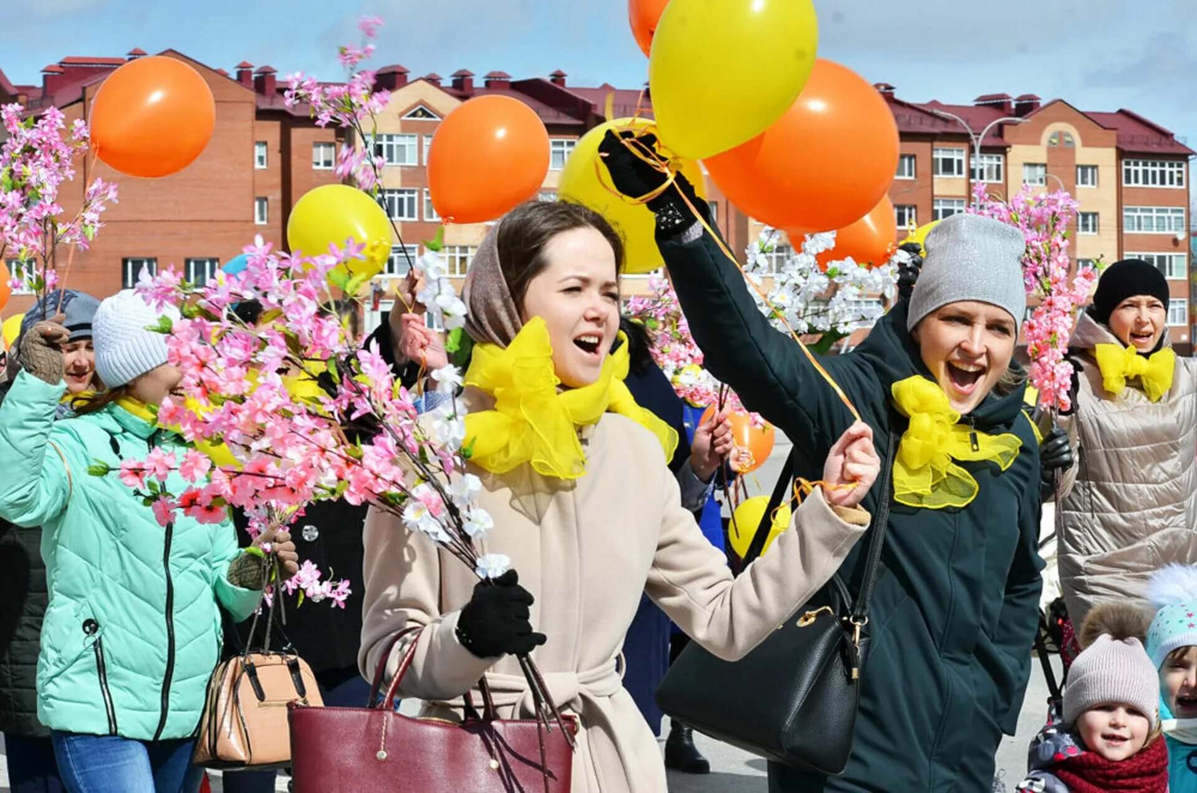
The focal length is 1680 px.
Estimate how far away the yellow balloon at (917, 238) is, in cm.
747.3
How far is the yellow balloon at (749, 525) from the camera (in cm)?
696.5
